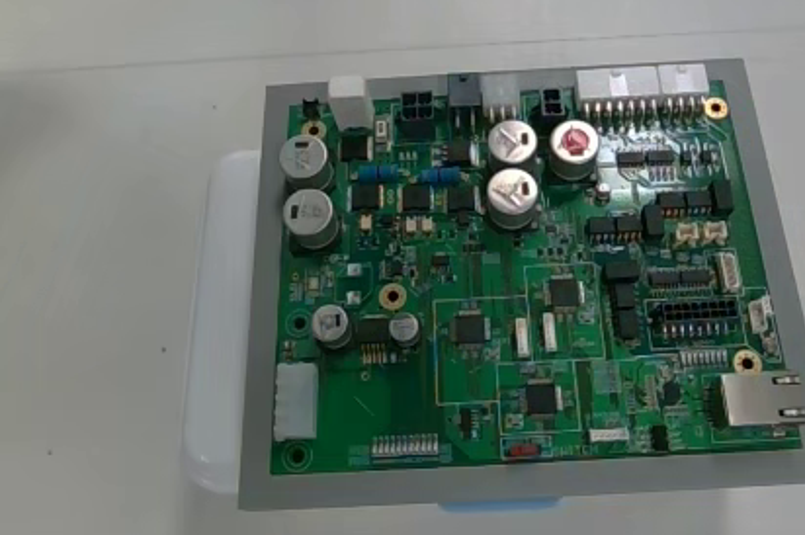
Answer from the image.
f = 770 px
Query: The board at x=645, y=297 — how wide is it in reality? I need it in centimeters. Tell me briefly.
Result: Around 16.9 cm, I'd say.
